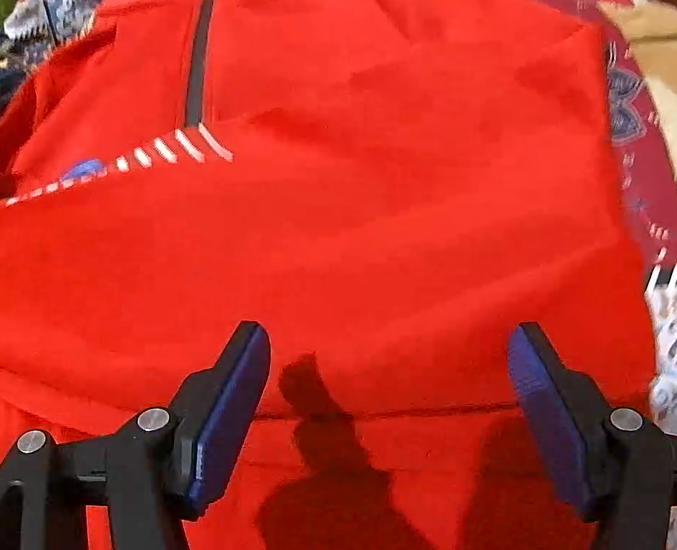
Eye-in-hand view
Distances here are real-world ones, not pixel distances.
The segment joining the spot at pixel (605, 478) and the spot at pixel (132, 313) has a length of 17.0 cm.
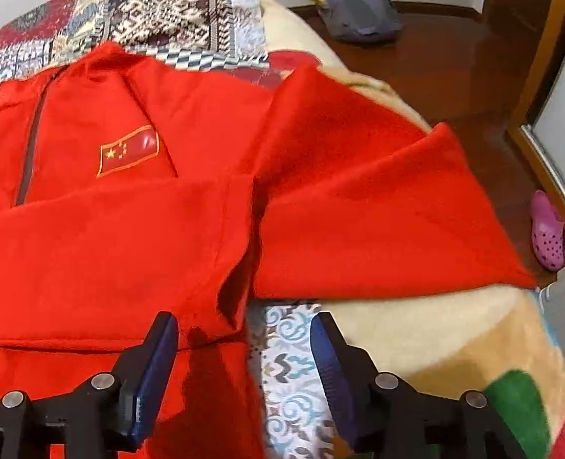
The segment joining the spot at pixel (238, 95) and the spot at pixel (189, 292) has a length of 17.4 cm.
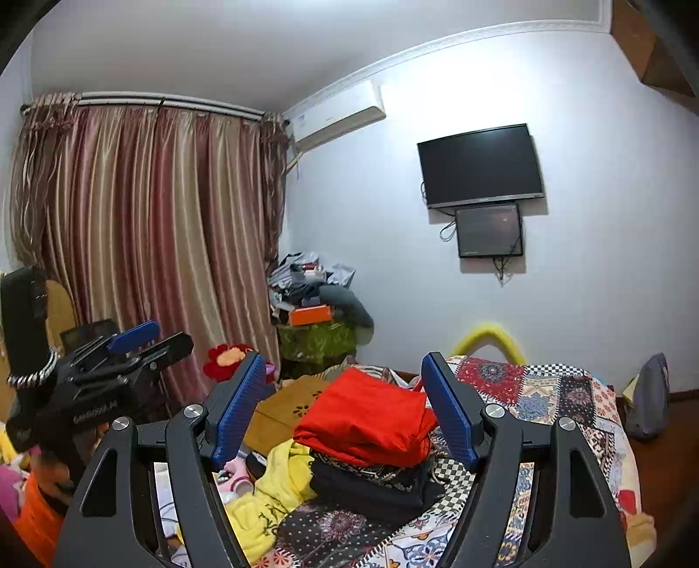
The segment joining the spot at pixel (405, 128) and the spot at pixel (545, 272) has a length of 121.9 cm.
